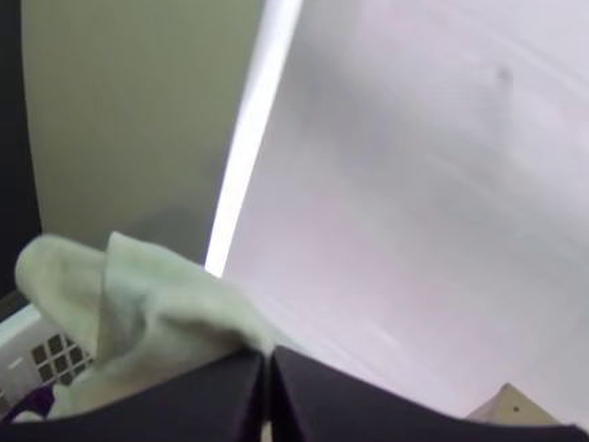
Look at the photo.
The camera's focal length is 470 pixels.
Range to the point at (469, 338)? Roughly is fine. Tell me briefly.
=> About 54 cm from the camera.
Now determine: the point at (511, 362) or the point at (361, 52), which is farther from the camera? Answer in a sentence.
=> The point at (511, 362) is more distant.
For the point at (183, 76) and the point at (227, 243), which is farther from the camera? Answer in a sentence.
=> I'd go with the point at (227, 243).
What depth does the camera see the point at (376, 114) at? Roughly is fine. Tell me briefly.
=> 47 cm, roughly.
Could you estimate how far the point at (193, 120) is from the camera? Roughly is fine. Answer in a sentence.
=> The camera is 60 cm from the point at (193, 120).
Estimate the true distance between the point at (469, 338) and the point at (376, 114). Roughly is fine. Tell me briefly.
=> About 29 cm apart.
